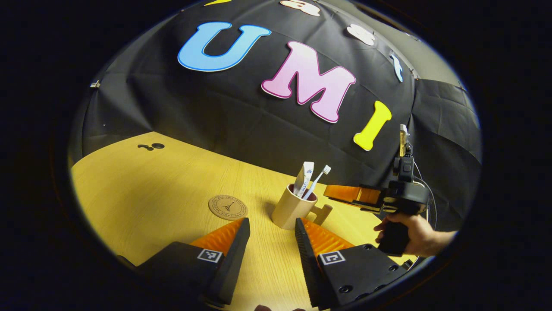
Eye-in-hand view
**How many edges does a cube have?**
A cube has twelve edges.

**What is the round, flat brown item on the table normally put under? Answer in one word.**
Drinks

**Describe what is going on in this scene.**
A gripper with orange finger pads reaches over a light wooden table that holds a mug and a round coaster. A person's hand on the right holds another device with an orange finger near the mug. Behind the table is a black cloth decorated with large colorful letters.

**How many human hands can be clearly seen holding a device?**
One hand can be clearly seen holding a device.

**How far off is the round coaster near 227,207 from whoever took this picture (cm)? Just the number.**
27.8

**Please tell me the depth of the cup near 292,211 as seen from the camera. Give it in cm. Just the number.**
26.5

**Depth of the black cloth wall near 224,116 from the viewer (cm)? Just the number.**
46.6

